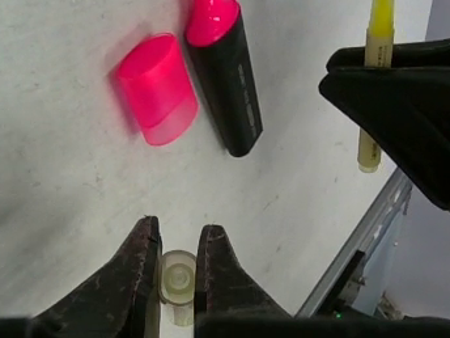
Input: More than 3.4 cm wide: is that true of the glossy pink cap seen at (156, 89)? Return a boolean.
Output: false
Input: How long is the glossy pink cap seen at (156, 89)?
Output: At its longest, the glossy pink cap seen at (156, 89) measures roughly 3.4 cm.
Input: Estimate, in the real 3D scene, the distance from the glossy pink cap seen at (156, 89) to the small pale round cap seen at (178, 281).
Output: The 3D distance between the glossy pink cap seen at (156, 89) and the small pale round cap seen at (178, 281) comes to 6.9 cm.
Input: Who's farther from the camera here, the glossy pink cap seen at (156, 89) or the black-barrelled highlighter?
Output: Of the pair the glossy pink cap seen at (156, 89) and the black-barrelled highlighter, the one farther out is the black-barrelled highlighter.
